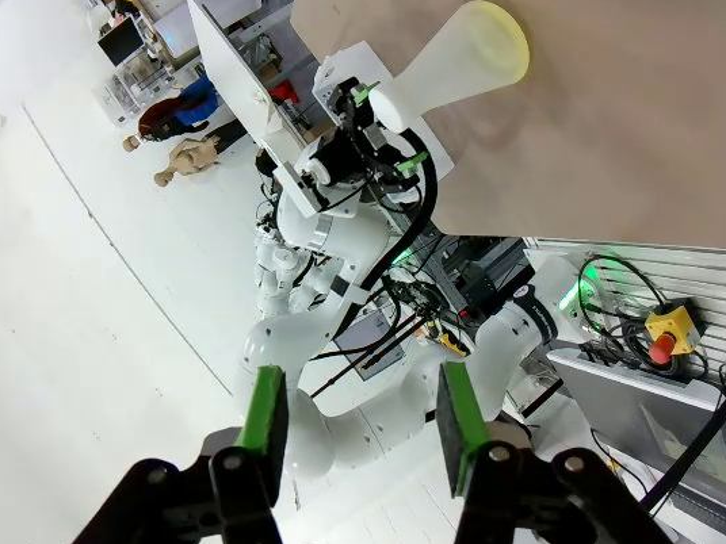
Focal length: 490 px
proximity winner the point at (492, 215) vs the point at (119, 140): point at (492, 215)
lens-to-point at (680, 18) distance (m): 0.3
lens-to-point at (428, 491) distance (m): 3.6
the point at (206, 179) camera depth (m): 4.8
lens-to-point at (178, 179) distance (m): 4.7
